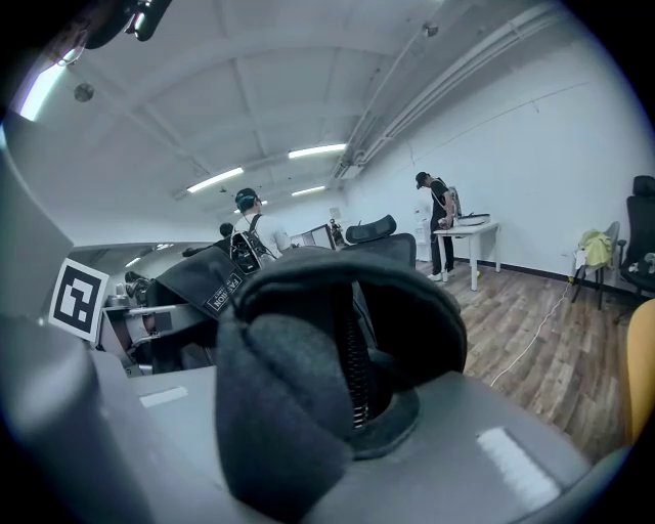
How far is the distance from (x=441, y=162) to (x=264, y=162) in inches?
159.06

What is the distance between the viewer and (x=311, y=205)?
5681 mm

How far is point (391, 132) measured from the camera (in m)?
2.407

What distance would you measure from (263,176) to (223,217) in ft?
8.244

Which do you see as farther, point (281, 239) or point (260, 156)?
point (260, 156)

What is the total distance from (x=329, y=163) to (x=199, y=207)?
4691 mm

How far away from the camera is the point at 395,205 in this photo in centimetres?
374.4

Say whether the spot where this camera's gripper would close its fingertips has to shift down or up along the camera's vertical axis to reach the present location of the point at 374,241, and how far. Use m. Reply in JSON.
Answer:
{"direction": "up", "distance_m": 0.203}

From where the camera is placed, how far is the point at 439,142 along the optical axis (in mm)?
1966

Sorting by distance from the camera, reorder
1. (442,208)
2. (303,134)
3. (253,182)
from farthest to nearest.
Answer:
(253,182), (303,134), (442,208)

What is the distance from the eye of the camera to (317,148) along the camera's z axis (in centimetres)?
270.8

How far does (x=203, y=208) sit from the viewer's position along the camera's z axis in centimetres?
451.2

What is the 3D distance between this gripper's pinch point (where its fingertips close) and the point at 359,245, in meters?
1.016

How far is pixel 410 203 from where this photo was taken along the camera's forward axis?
10.554ft

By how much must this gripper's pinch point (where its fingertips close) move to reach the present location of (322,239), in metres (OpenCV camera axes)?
(-0.059, -0.386, 2.133)

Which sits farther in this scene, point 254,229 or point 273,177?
point 273,177

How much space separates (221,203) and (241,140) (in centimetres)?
310.7

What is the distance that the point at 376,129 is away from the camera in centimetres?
300.9

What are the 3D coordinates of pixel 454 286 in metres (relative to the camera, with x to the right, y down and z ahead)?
(1.755, 0.321, 1.767)

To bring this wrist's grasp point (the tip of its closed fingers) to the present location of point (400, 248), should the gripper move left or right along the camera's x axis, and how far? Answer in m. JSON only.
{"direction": "right", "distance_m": 0.474}

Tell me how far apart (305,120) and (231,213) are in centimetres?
442.1

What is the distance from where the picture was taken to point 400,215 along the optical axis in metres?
3.673

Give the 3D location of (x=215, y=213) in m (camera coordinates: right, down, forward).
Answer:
(-4.310, -1.905, 5.056)

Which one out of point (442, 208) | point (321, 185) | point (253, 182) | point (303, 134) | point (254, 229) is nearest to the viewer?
point (254, 229)

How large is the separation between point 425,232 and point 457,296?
5.573 ft

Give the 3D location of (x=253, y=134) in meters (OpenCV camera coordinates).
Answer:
(-1.558, -2.701, 2.518)

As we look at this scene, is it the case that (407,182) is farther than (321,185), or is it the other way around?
(321,185)
